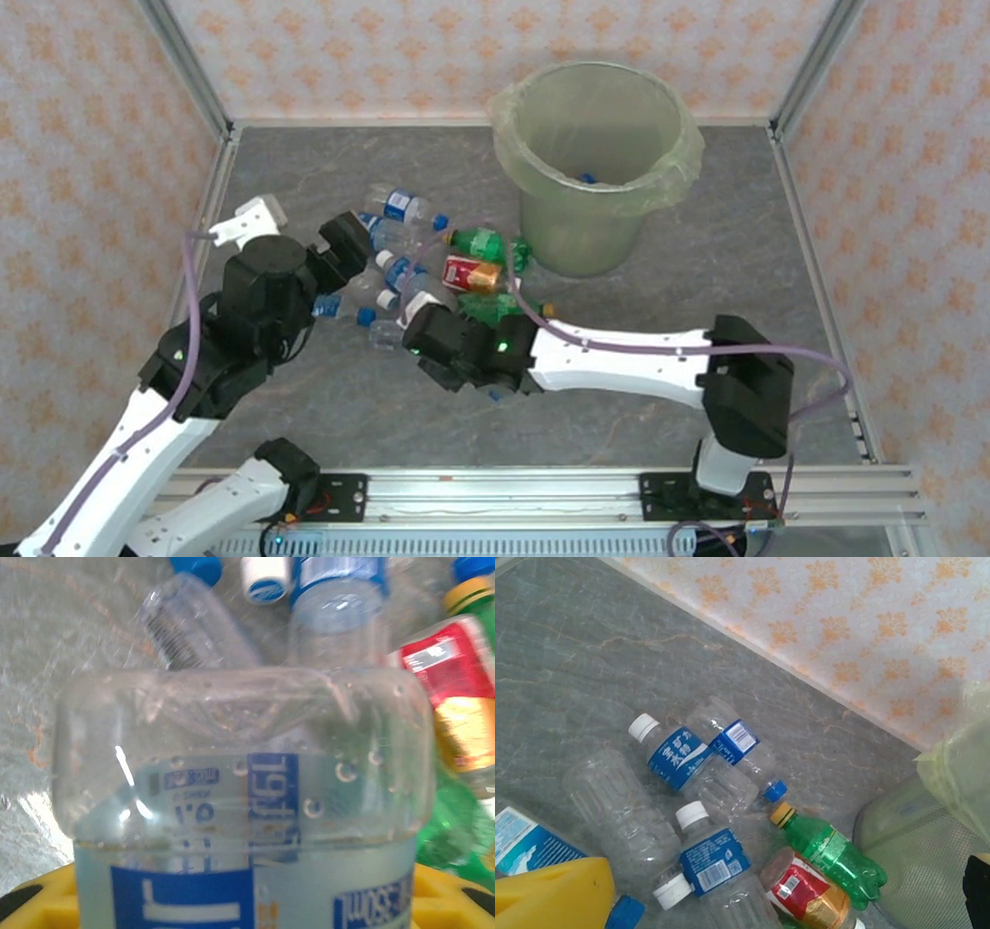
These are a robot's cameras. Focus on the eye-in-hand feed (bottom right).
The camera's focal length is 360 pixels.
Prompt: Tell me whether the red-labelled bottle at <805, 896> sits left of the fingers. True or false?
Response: False.

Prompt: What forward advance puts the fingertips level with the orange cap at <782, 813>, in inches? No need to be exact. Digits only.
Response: 12

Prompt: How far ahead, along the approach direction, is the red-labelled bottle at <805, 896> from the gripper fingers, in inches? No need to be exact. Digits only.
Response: 8

